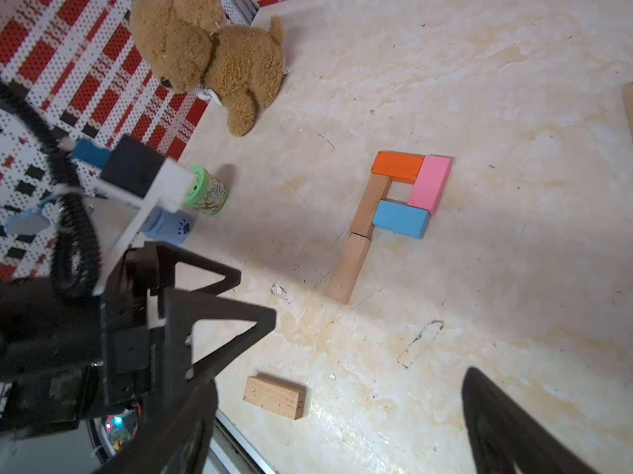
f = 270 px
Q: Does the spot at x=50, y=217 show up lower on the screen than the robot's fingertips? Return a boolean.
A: False.
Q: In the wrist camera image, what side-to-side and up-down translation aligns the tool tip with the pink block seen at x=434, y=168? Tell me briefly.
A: 110 mm right and 17 mm up should do it.
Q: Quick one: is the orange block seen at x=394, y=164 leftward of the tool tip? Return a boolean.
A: false
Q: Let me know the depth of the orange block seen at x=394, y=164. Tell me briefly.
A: 329 mm from the camera.
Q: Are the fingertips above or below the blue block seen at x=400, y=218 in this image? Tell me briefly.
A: In the image, the fingertips are below the blue block seen at x=400, y=218.
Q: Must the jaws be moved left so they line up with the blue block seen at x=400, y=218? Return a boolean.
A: false
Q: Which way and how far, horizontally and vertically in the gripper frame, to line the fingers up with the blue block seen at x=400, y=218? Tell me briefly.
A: The gripper should go 72 mm right and 30 mm down.
